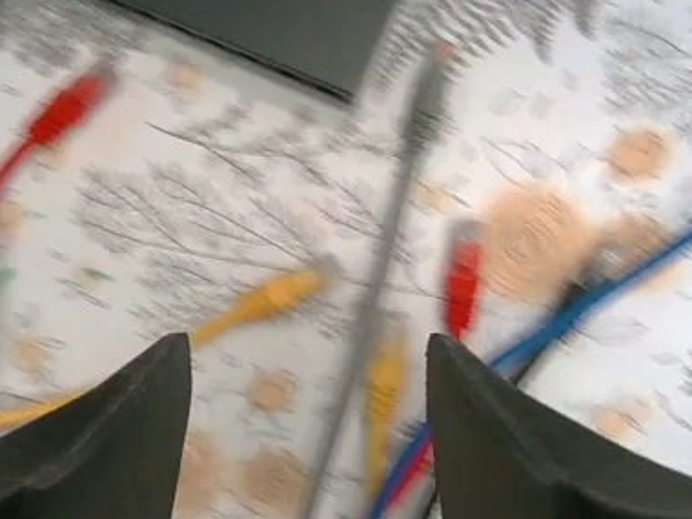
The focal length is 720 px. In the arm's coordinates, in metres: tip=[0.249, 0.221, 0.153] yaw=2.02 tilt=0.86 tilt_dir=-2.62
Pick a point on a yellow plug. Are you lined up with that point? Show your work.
Yellow plug: at (286, 288)
Going straight down, the gripper lands at: (340, 303)
Gap right in the image ~ -0.020 m
Gap up in the image ~ 0.006 m
Image right, in the arm's axes = (cos(yaw), sin(yaw)) = (cos(2.02), sin(2.02)) = (-0.434, 0.901)
Image up, in the arm's axes = (-sin(yaw), cos(yaw)) = (-0.901, -0.434)
Move = gap right * image right + gap up * image up = -0.020 * (-0.434, 0.901) + 0.006 * (-0.901, -0.434) = (0.003, -0.021) m
Target = tip + move = (0.249, 0.221) + (0.003, -0.021) = (0.252, 0.200) m
Distance to move = sqrt(0.003**2 + (-0.021)**2) = 0.021 m
Lined up (within 0.02 m)? 0.021 >= 0.02, so no
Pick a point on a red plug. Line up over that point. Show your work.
Red plug: at (461, 284)
Going straight down, the gripper lands at: (340, 303)
Gap right in the image ~ 0.046 m
Gap up in the image ~ 0.008 m
Image right, in the arm's axes = (cos(yaw), sin(yaw)) = (cos(2.02), sin(2.02)) = (-0.434, 0.901)
Image up, in the arm's axes = (-sin(yaw), cos(yaw)) = (-0.901, -0.434)
Move = gap right * image right + gap up * image up = 0.046 * (-0.434, 0.901) + 0.008 * (-0.901, -0.434) = (-0.027, 0.038) m
Target = tip + move = (0.249, 0.221) + (-0.027, 0.038) = (0.222, 0.259) m
Distance to move = sqrt((-0.027)**2 + 0.038**2) = 0.047 m
Lined up before the move (within 0.02 m)? 0.047 >= 0.02, so no
